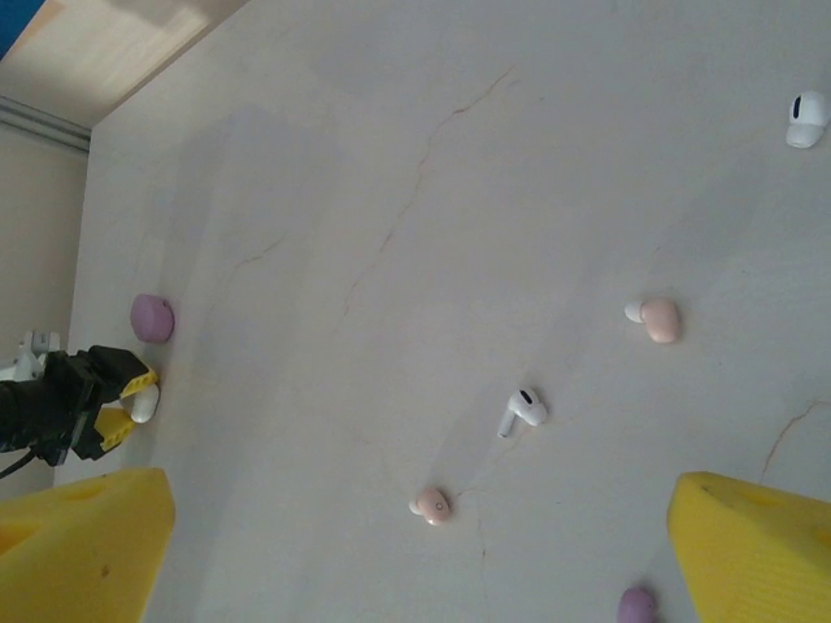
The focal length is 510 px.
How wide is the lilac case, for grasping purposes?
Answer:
It measures about 1.9 inches.
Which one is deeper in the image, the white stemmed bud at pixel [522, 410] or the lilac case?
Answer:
The lilac case sits farther back.
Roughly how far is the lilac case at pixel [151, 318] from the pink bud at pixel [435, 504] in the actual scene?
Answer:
Estimated: 14.7 inches.
